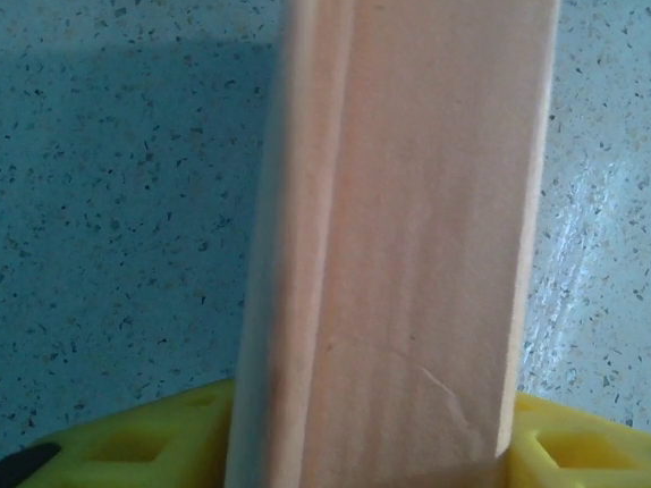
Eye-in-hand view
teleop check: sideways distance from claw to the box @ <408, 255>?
0.7 cm to the right
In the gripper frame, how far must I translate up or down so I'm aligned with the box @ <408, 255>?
4.2 cm up
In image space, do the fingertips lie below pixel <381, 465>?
no
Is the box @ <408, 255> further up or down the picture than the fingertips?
up
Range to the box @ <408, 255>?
6.5 cm
